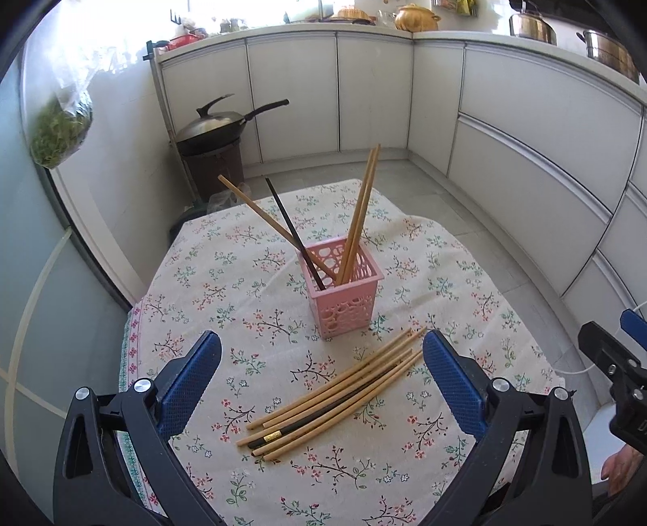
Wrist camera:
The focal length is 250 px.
**Less than 20 in from the camera: is that where the loose chopsticks at x=335, y=390 is? (yes/no)**
Yes.

**Quick one: depth of the pink basket at x=344, y=297?**
I'd say 10.1 in.

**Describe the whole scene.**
A table covered with a flower-patterned cloth stands in a kitchen, with a pink container holding a few chopsticks and a pile of more chopsticks lying in front of it. Black gripper jaws with blue pads reach in from the bottom of the view. Pale cabinets curve around the background, with metal pots on the counter and a dark lidded pan off to the left.

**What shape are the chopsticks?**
Long, thin and straight, like rods

**Estimate the distance between the camera and the point at x=388, y=102.**
It's about 41.3 in away.

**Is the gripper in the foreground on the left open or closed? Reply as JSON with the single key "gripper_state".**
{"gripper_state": "open"}

